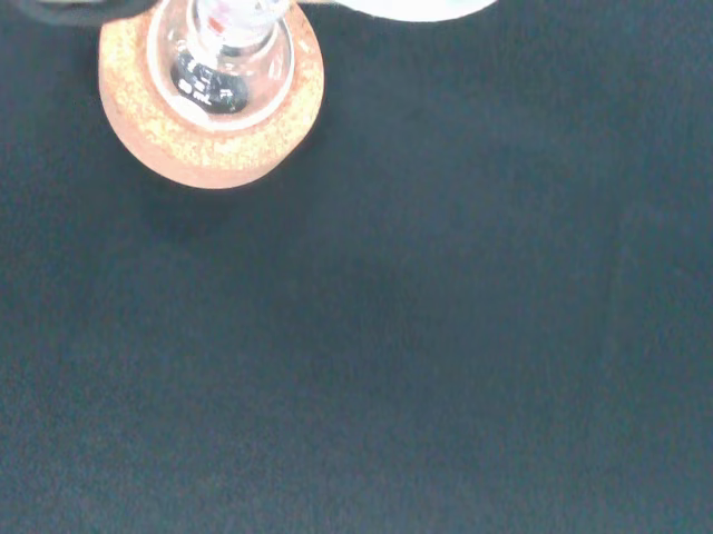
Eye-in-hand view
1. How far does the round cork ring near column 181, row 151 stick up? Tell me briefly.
I'd say 3 cm.
